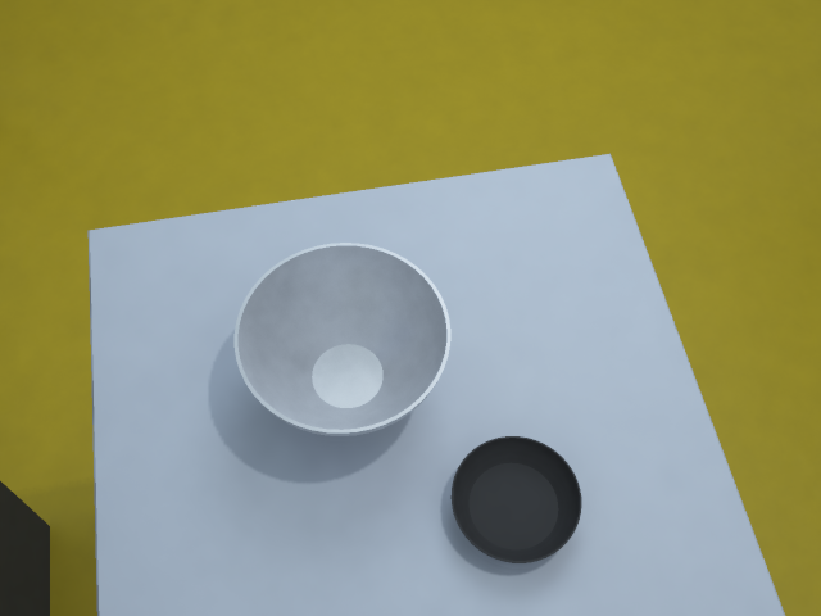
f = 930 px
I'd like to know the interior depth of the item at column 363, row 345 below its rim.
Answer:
7.9 cm
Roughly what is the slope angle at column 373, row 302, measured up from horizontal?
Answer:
52°
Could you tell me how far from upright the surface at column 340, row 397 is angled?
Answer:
90°
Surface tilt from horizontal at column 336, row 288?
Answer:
55°
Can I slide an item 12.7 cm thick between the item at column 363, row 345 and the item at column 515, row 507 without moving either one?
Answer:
no
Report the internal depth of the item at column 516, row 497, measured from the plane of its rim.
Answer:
2.0 cm
